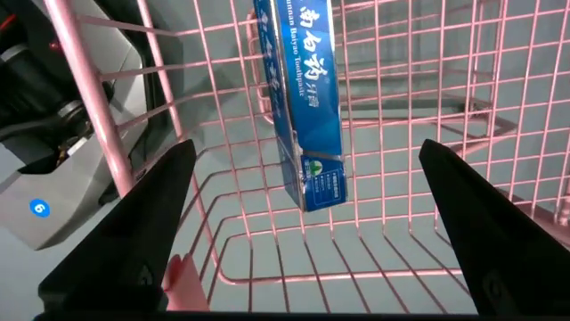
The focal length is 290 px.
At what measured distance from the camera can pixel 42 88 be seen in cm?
65.0

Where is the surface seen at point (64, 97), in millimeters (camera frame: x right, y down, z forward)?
(-491, -149, 667)

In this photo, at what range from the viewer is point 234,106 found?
83.6cm

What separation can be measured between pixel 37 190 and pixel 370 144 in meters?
0.871

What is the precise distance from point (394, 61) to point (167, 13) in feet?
1.997

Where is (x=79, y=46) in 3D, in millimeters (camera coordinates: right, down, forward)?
(-87, -50, 127)

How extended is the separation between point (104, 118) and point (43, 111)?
0.712m

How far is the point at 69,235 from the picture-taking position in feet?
2.961

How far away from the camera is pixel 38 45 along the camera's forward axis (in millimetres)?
608

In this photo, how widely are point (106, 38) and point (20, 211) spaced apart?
53.1 cm

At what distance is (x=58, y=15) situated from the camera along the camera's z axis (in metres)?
0.121

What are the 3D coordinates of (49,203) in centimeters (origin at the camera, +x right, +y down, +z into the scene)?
(-58.5, 10.1, 74.5)

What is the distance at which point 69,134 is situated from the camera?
0.798 m

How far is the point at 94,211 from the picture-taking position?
79.6 centimetres

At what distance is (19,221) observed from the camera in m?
0.782

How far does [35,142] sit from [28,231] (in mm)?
240

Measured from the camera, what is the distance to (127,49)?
0.586 m
